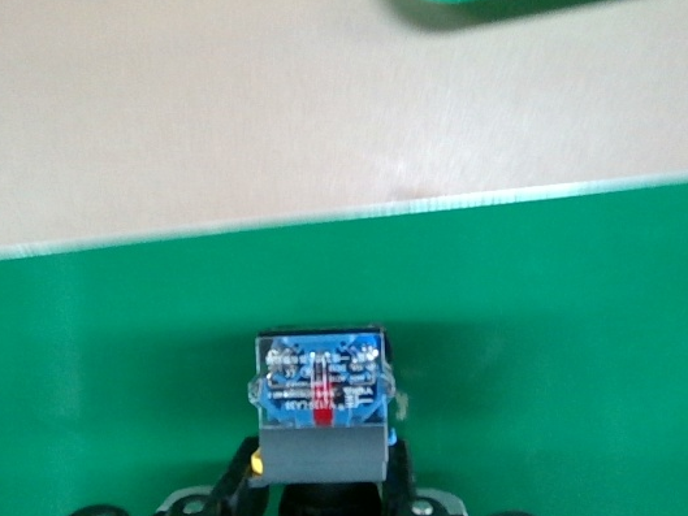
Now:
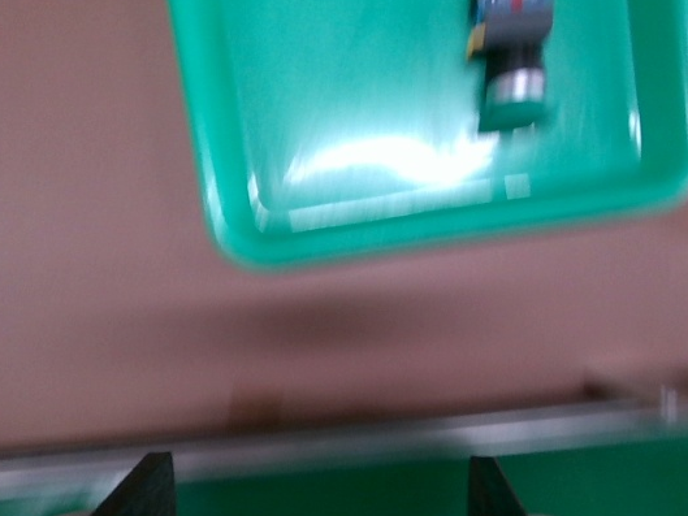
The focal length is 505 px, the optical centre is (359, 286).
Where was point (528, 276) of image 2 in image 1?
out of view
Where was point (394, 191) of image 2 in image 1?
out of view
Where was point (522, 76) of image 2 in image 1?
out of view
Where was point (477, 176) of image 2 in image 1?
out of view
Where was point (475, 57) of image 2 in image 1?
out of view
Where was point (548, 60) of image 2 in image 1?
out of view
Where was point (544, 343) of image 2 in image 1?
out of view
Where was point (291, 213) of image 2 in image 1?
out of view
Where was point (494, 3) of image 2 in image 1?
out of view
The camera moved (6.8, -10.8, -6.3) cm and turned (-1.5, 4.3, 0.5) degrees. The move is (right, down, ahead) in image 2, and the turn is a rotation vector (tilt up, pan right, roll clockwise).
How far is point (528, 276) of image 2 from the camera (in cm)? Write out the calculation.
In image 1: out of view, so can't triangulate
Depth by eye: about 27.5 cm
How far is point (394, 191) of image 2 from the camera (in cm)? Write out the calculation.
In image 1: out of view, so can't triangulate
Depth by eye: about 27.1 cm
